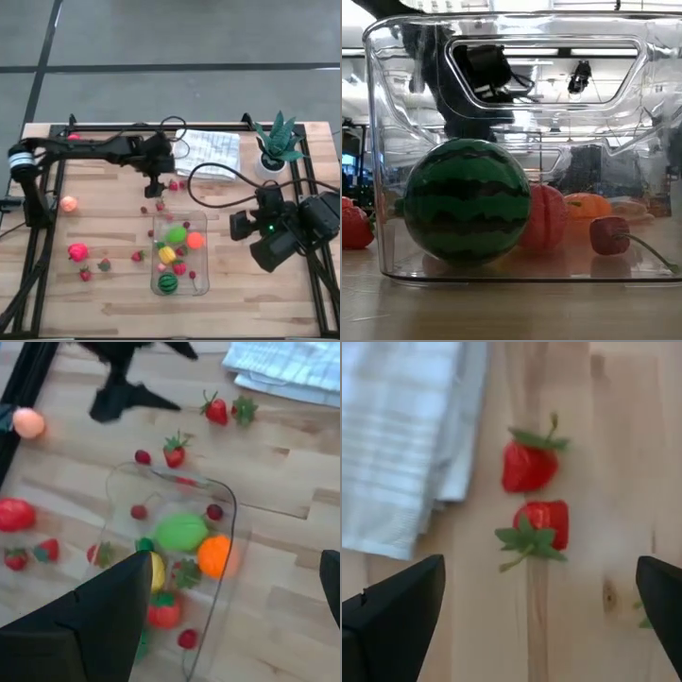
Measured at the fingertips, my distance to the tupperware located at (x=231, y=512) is 31 cm.
